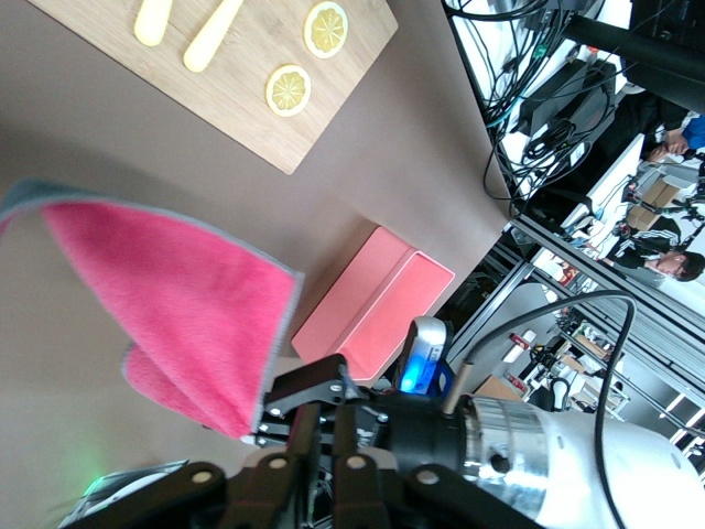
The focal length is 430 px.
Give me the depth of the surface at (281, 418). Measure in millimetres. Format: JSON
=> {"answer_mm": 337}
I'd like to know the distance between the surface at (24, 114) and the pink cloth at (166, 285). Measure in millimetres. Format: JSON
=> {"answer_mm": 198}
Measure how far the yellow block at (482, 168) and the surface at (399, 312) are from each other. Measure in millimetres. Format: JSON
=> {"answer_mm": null}
